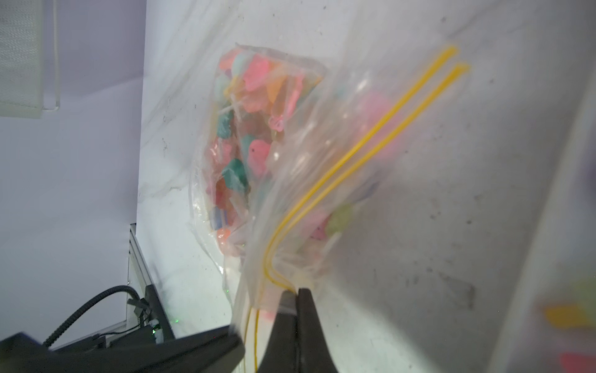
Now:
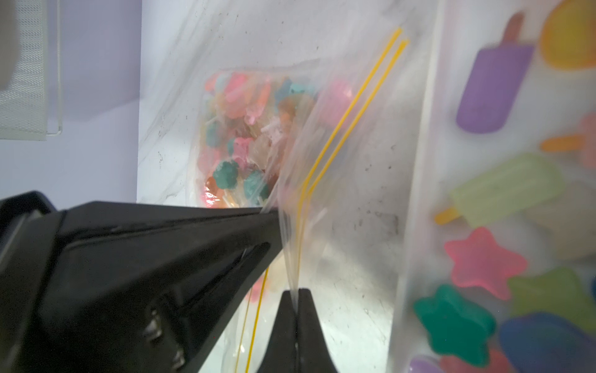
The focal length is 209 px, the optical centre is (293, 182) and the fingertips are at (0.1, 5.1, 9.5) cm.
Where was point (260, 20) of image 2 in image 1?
[293, 3]
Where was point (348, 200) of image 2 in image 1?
[400, 247]
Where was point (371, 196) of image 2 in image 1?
[436, 251]
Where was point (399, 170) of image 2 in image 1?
[482, 228]
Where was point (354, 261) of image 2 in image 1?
[401, 327]
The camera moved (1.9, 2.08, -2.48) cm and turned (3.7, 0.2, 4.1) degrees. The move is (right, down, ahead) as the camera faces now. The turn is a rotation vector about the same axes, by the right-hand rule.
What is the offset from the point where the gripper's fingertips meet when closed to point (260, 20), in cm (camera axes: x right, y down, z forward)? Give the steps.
In image 1: (293, 3)
Lens distortion: small
Corrected for the turn = (293, 3) rotated by (-3.7, -0.2, -4.1) degrees = (281, 26)
Shift in x = 281 - 260 = 21 px
Pixels from centre = 281 - 293 = -12 px
Depth = (focal length * move right - pixels from centre * move ahead) / shift = (209 * 1.9 - (-12) * (-2.48)) / 21 = (397.1 - 29.76) / 21 = 367.34 / 21 = 17.5 cm
Right of the camera: about -2.7 cm
Down from the camera: about -12.6 cm
Offset = (right, down, depth) - fingertips = (-2.7, -12.6, 17.5) - (0.1, 5.1, 9.5) = (-2.8, -17.7, 8.0) cm
If I closed now, would that point be between the fingertips? no
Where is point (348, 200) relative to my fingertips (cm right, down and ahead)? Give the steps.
In image 1: (400, 247)
Lens distortion: small
Corrected for the turn = (400, 247) rotated by (-3.7, -0.2, -4.1) degrees = (406, 254)
Shift in x = 406 - 348 = 58 px
Pixels from centre = 406 - 293 = 113 px
Depth = (focal length * move right - pixels from centre * move ahead) / shift = (209 * 1.9 - 113 * (-2.48)) / 58 = (397.1 - (-280.24)) / 58 = 677.34 / 58 = 11.7 cm
Right of the camera = (x - centre x) * depth / focal length = (348 - 293) * 11.7 / 209 = 3.1 cm
Down from the camera = (y - centre y) * depth / focal length = (200 - 182) * 11.7 / 209 = 1.0 cm
Offset = (right, down, depth) - fingertips = (3.1, 1.0, 11.7) - (0.1, 5.1, 9.5) = (3.0, -4.1, 2.2) cm
If I closed now, would that point be between the fingertips? no
